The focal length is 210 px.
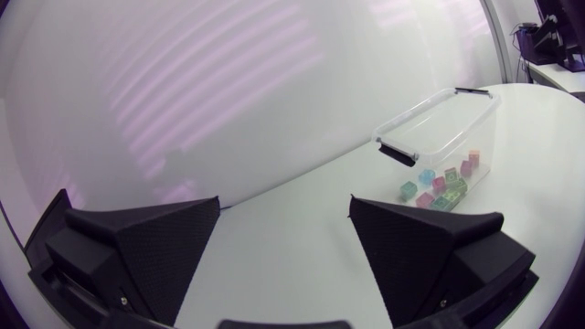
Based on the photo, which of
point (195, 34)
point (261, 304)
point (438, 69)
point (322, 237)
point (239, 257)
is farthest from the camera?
point (438, 69)

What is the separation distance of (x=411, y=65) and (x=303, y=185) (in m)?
0.676

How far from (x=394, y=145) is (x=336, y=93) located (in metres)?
0.446

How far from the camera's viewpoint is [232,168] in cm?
78.3

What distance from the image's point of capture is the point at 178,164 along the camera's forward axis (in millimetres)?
765

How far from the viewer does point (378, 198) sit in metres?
0.470

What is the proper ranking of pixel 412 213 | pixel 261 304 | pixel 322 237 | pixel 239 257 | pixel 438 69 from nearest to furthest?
1. pixel 412 213
2. pixel 261 304
3. pixel 322 237
4. pixel 239 257
5. pixel 438 69

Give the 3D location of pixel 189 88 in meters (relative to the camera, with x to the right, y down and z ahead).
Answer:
(-0.349, -0.225, 0.688)

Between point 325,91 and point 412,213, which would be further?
point 325,91

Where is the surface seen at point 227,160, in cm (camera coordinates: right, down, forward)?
(-21.8, 4.4, 77.3)

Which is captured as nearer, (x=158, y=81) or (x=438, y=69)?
(x=158, y=81)

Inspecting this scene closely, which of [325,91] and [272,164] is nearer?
[325,91]

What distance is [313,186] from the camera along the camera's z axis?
680 millimetres

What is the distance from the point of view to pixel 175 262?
0.060m

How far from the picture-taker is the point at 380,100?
74.2 centimetres

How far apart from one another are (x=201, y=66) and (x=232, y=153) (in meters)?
0.351

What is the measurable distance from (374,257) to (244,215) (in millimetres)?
687

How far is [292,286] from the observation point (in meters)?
0.351

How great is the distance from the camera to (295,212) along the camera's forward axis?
59.3 centimetres

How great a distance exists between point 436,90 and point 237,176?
0.967 meters

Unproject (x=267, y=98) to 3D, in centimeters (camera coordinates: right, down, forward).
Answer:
(-5.9, -18.0, 71.9)

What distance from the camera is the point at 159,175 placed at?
77.3cm

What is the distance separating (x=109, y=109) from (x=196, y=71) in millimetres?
473
